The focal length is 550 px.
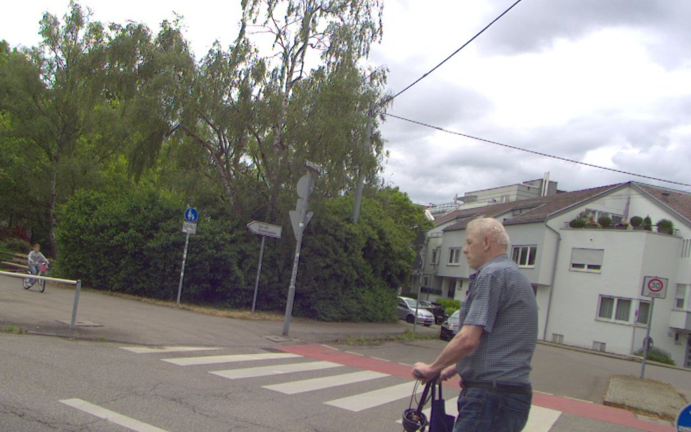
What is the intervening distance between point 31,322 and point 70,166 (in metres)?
18.5

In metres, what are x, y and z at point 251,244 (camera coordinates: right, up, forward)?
(-3.54, -1.05, 20.44)

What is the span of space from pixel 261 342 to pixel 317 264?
757 cm

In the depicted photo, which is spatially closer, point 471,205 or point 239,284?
point 239,284

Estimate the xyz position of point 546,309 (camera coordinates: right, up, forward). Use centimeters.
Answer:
(86, -39, 253)

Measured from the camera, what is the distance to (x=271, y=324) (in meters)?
16.2

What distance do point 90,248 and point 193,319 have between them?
751 cm

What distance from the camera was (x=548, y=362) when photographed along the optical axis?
2.53m

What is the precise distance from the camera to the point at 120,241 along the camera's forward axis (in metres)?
18.1

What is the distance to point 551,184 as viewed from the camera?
68.4 meters

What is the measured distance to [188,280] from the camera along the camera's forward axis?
1766 centimetres

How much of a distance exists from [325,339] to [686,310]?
90.8ft

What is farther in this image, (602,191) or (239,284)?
(602,191)

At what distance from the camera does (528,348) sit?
2.56 m

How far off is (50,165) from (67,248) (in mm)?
15437

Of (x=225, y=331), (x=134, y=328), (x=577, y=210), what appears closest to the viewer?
(x=134, y=328)

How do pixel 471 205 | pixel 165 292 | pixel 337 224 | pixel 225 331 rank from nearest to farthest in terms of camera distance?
pixel 225 331 < pixel 165 292 < pixel 337 224 < pixel 471 205

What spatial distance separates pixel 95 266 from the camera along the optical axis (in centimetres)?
1882

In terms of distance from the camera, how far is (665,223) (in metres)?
35.3

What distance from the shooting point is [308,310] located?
20.5 meters

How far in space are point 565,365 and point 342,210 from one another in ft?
76.1

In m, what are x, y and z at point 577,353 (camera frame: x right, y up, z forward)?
(1.00, -0.58, 2.54)
